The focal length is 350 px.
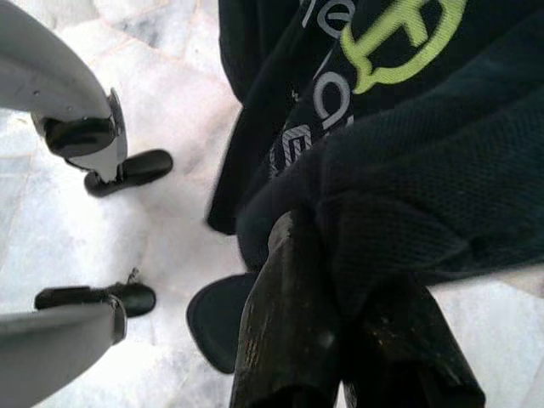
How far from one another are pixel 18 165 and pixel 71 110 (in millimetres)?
460

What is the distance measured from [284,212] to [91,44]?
34.34 inches

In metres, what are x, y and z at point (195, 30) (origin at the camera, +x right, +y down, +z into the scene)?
(-0.183, -0.413, 0.826)

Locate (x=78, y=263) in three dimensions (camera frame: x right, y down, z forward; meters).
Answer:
(-0.389, 0.128, 0.687)

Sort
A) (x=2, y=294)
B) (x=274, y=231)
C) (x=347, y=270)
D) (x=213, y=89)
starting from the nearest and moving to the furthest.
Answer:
(x=347, y=270) → (x=274, y=231) → (x=2, y=294) → (x=213, y=89)

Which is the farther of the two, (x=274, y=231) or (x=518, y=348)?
(x=518, y=348)

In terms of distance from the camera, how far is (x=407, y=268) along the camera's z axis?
60 millimetres

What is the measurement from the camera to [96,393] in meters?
0.656

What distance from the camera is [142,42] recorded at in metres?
0.797

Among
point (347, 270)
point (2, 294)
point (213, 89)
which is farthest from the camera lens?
point (213, 89)

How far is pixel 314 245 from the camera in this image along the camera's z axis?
6.7cm

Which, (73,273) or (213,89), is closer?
(73,273)

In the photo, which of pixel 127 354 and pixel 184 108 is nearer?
pixel 127 354

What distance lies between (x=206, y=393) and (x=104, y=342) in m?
0.395

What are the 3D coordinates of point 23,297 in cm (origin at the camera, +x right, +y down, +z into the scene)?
(-48.2, 18.9, 66.2)

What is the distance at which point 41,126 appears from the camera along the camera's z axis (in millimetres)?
386

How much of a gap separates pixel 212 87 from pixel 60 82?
514mm

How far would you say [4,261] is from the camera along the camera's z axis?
66.6 centimetres

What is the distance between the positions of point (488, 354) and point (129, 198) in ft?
3.047

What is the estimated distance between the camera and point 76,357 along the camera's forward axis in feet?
1.040

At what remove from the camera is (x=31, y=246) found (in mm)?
679

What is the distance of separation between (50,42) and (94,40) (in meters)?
0.560

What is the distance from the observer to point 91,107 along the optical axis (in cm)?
38.1
